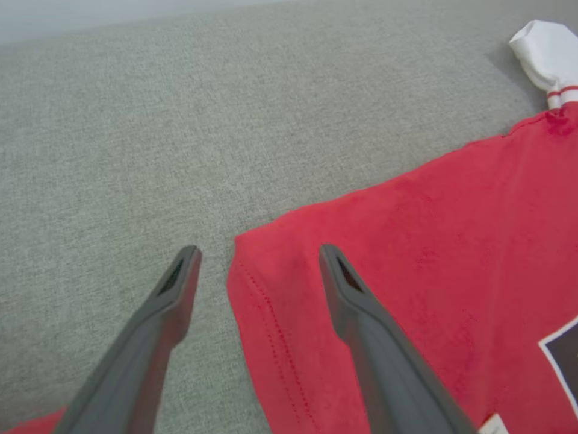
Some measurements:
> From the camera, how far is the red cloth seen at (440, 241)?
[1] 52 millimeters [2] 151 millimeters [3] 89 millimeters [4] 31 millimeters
2
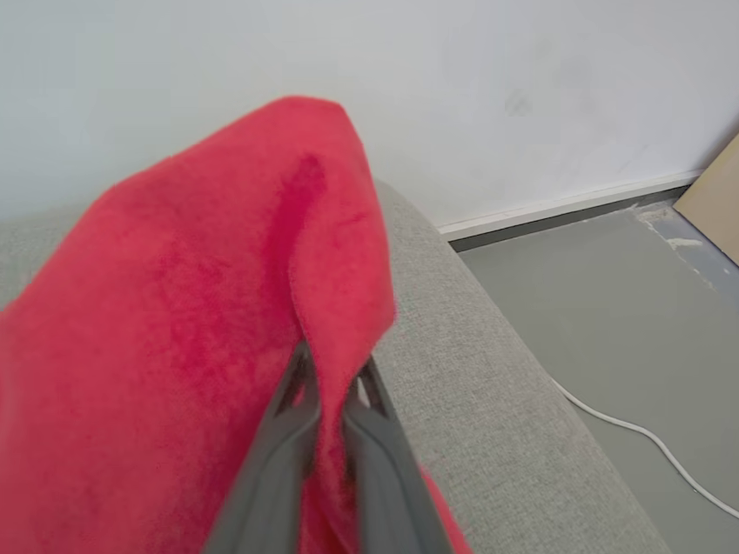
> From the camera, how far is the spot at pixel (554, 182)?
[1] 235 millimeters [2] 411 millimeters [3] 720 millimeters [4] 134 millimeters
3
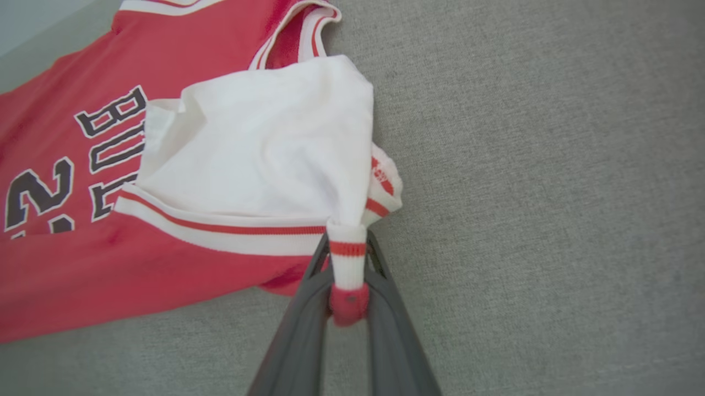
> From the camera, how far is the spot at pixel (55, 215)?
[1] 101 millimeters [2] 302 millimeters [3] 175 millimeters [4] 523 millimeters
3
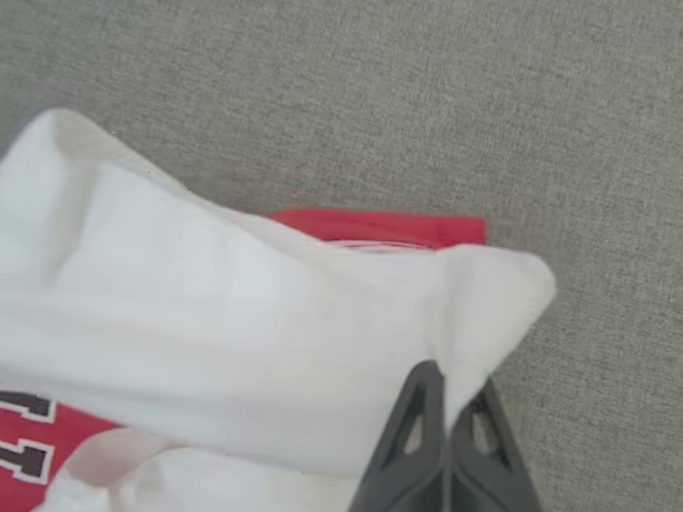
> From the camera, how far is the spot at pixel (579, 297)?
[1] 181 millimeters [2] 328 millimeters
1
